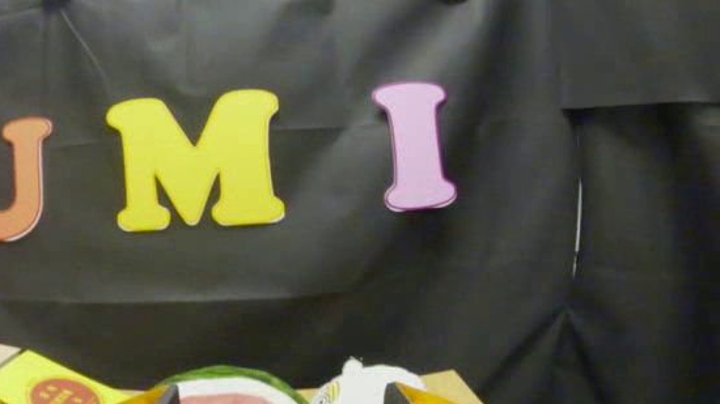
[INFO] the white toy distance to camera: 59.0 cm
